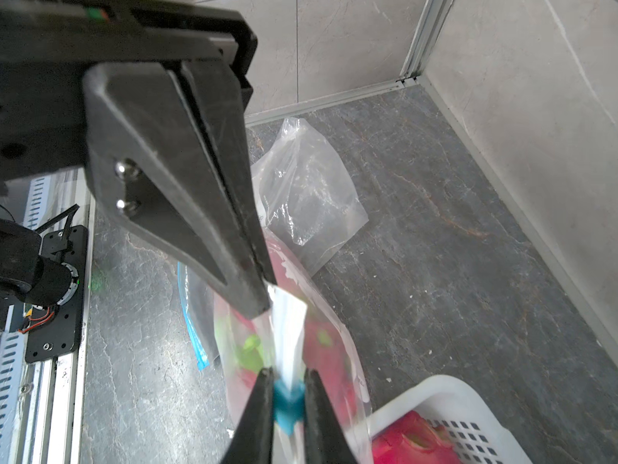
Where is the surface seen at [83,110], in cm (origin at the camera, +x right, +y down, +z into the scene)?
(-6.2, -3.1, 6.8)

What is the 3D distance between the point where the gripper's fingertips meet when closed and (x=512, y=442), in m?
0.268

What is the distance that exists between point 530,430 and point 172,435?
447mm

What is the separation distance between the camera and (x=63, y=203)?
44.4cm

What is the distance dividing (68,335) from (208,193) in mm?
450

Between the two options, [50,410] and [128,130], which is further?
[50,410]

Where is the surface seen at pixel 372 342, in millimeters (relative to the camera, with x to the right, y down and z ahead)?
(88, 145, 372)

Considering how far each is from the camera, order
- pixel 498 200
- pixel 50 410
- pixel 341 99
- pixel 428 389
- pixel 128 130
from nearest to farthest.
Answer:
pixel 128 130 → pixel 428 389 → pixel 50 410 → pixel 498 200 → pixel 341 99

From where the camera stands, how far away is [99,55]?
0.062 m

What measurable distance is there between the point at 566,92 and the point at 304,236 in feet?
1.335

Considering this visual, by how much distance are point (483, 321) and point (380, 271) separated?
0.500 ft

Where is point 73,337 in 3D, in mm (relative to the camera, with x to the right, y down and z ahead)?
(-342, 142, 354)

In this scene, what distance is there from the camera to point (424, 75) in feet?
2.044

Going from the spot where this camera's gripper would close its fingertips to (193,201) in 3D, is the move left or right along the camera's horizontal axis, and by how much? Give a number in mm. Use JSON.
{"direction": "left", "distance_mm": 28}

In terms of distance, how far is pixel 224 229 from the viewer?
7.9 cm

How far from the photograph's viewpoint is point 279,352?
3.33 inches

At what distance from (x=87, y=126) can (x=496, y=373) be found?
471mm

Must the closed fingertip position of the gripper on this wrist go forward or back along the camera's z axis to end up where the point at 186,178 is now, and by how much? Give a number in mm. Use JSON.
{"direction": "back", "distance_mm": 23}

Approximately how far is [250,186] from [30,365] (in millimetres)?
494

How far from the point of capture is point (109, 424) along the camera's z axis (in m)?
0.323

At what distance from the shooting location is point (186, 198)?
7.3 cm

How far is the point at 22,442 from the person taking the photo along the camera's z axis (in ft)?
1.017

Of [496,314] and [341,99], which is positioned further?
[341,99]

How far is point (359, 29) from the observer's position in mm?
531

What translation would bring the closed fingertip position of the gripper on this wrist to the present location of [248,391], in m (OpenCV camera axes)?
(-0.033, 0.042, 0.065)

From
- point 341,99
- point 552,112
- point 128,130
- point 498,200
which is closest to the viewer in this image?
point 128,130

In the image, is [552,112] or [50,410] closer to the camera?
[50,410]
